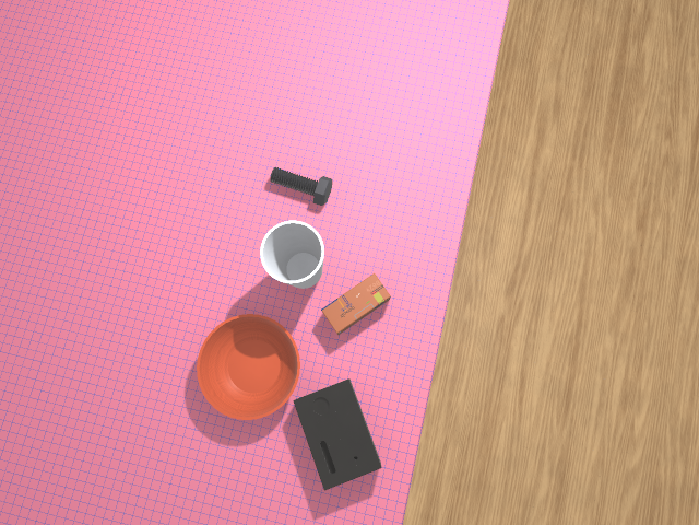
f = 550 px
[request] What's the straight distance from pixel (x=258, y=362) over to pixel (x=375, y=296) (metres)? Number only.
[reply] 0.157
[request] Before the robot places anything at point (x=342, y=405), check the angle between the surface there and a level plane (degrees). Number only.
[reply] 0
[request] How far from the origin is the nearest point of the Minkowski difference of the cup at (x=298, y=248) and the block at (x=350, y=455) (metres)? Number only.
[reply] 0.112
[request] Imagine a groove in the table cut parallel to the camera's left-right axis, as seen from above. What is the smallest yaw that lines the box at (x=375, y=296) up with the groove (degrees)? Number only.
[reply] 34
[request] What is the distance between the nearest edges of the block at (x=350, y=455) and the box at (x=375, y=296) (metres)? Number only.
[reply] 0.051
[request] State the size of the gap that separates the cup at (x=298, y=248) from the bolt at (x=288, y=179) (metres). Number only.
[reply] 0.053
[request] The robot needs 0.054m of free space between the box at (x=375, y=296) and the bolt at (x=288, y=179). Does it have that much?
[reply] yes
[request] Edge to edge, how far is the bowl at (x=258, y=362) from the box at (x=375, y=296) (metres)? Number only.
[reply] 0.043
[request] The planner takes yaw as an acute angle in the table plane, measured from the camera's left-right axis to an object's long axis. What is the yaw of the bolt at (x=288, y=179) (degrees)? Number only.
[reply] 19
